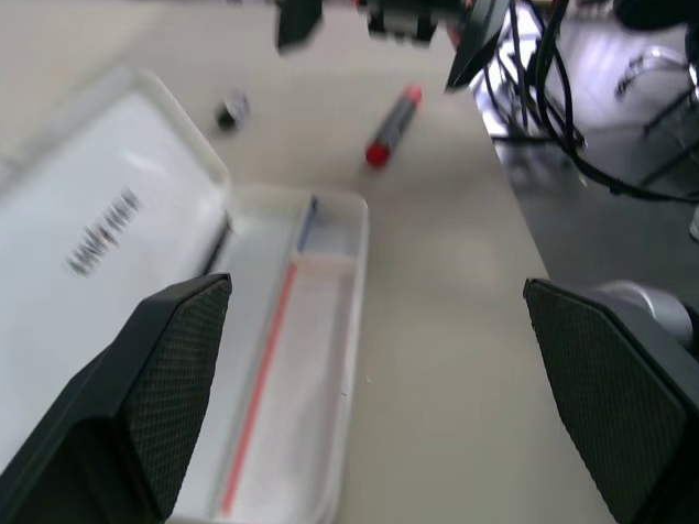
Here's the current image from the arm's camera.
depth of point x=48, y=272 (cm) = 16.0
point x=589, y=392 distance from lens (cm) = 7.6
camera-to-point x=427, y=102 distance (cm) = 40.3
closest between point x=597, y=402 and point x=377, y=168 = point x=597, y=402
